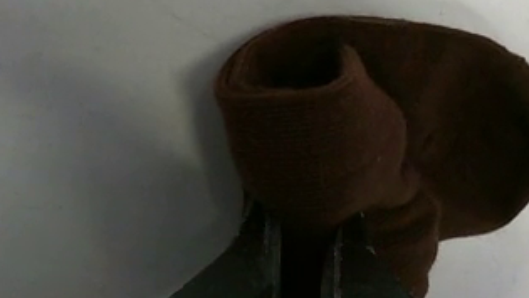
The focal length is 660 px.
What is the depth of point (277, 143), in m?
0.127
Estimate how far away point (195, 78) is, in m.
0.147
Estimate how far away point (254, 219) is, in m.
0.126
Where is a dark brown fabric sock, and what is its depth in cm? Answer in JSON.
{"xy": [319, 154], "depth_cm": 12.7}
